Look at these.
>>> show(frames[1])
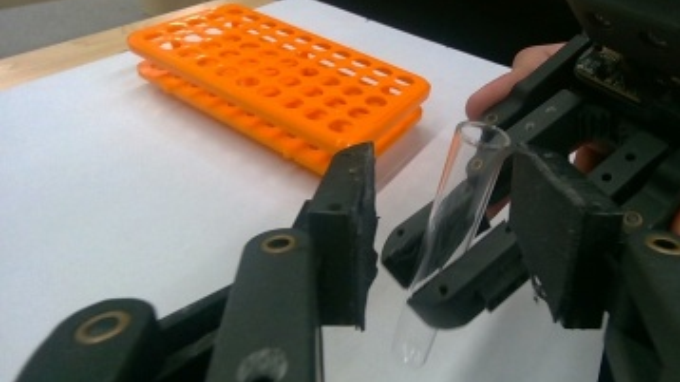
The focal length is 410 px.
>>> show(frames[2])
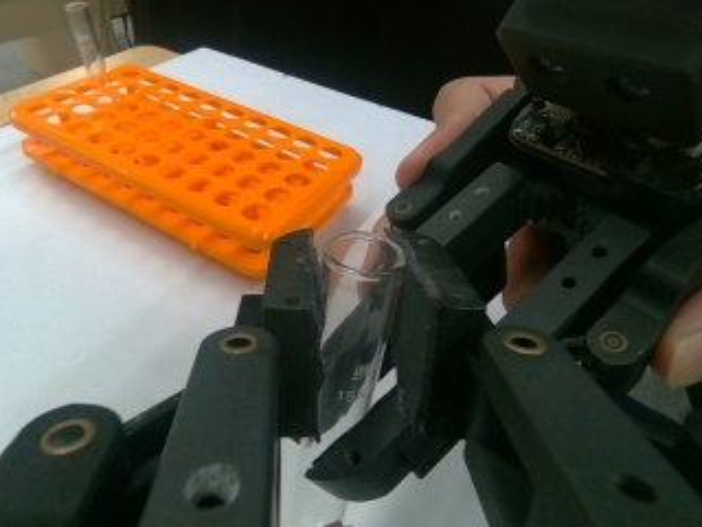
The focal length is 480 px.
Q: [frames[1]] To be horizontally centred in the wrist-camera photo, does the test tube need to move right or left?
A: left
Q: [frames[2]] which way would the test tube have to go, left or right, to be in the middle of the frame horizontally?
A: right
